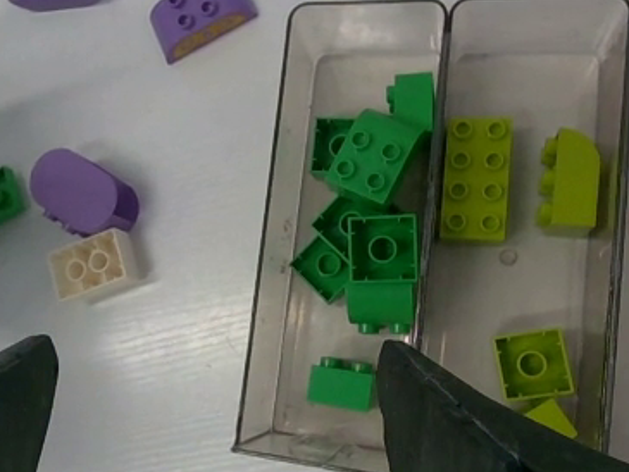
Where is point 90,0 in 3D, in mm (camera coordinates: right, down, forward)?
(-148, -155, 438)

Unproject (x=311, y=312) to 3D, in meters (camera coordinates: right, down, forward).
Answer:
(-0.003, 0.043, 0.381)

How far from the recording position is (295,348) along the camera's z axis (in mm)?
380

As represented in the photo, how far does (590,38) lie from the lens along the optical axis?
0.360 meters

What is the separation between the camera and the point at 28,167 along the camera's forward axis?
17.05 inches

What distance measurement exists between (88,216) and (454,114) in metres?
0.214

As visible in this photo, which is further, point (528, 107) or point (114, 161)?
point (114, 161)

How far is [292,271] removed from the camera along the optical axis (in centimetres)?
38.8

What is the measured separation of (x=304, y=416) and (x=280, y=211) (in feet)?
0.377

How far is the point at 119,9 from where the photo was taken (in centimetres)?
44.0

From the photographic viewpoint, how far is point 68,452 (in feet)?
1.294

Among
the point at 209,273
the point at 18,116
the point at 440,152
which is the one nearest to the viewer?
the point at 440,152

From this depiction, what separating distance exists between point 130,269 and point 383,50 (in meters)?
0.193

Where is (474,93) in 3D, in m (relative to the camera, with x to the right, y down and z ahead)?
(0.086, -0.077, 0.386)

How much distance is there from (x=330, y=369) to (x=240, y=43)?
20.7 cm

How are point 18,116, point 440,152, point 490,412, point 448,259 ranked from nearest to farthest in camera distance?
point 490,412 → point 440,152 → point 448,259 → point 18,116

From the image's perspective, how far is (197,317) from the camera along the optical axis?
0.394 meters

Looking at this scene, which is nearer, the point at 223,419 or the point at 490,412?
the point at 490,412

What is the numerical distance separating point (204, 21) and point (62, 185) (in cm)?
12.9

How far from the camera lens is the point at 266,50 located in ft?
1.362

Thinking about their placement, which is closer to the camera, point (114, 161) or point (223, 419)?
point (223, 419)

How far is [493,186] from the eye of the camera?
1.158 feet

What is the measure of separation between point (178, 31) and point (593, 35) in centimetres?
22.7
